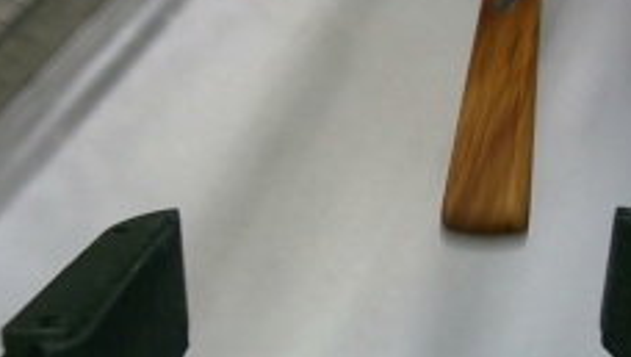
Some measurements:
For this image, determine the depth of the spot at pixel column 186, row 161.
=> 22.8 cm
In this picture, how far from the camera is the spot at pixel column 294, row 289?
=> 21.2 cm
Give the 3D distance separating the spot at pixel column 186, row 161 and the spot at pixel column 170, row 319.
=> 14.1 cm
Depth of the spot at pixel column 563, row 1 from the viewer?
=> 27.8 cm
